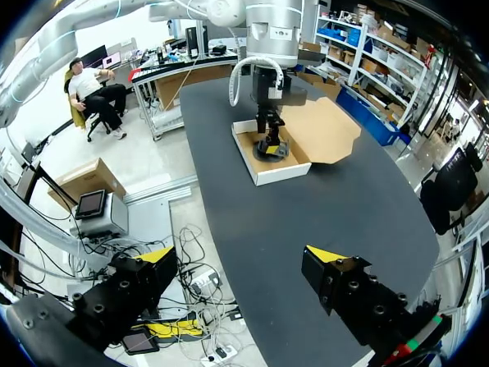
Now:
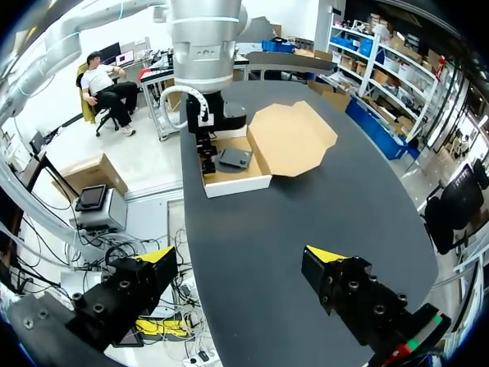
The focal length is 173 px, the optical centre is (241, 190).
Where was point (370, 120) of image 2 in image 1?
[360, 108]
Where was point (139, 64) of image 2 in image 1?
[126, 65]
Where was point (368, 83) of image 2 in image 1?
[357, 72]
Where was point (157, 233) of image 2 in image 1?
[162, 234]
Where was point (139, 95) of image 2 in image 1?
[128, 97]
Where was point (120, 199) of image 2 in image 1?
[120, 203]
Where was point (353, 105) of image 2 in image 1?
[343, 94]
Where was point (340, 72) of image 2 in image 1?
[328, 62]
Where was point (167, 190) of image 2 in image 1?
[167, 190]
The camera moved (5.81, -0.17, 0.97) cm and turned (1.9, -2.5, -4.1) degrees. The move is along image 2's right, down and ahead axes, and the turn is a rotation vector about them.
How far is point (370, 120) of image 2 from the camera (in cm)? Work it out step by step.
In image 1: (360, 108)
Lens distortion: too large to triangulate
Depth by eye ≈ 178.1 cm
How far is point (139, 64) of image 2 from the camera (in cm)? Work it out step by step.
In image 1: (126, 65)
Lens distortion: too large to triangulate
Depth by eye ≈ 178.1 cm
